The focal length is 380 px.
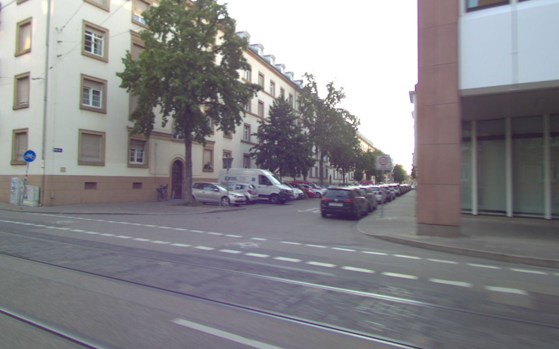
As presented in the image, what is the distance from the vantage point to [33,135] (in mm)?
20455

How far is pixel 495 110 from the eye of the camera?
1282 centimetres

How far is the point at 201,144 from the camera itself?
88.2ft

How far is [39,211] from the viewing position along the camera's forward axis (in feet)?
58.2

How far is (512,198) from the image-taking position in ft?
46.7

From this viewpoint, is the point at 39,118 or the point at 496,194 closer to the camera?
the point at 496,194

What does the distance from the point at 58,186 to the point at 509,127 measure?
70.2ft

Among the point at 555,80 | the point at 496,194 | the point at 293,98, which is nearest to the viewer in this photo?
the point at 555,80

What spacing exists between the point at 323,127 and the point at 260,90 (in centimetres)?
2805

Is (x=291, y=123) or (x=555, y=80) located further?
(x=291, y=123)

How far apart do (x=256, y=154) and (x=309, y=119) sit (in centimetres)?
1502

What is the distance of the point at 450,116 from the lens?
35.0ft

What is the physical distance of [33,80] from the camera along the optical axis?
65.9ft

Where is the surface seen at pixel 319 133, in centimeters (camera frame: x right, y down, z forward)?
(547, -550, 5331)

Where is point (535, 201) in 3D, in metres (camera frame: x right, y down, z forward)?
(8.84, 0.89, 14.01)

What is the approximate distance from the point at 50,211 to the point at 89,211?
2.01 metres

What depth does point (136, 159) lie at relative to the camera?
25.3 metres

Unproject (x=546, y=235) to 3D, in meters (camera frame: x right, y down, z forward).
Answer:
(7.27, 1.60, 11.09)

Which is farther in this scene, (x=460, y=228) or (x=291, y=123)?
(x=291, y=123)

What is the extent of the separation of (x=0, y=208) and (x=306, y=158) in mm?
25534

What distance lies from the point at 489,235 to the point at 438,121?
10.8ft

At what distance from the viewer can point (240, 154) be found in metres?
38.7

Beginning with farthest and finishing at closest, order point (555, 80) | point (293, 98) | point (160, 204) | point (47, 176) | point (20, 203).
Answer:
point (293, 98)
point (160, 204)
point (47, 176)
point (20, 203)
point (555, 80)
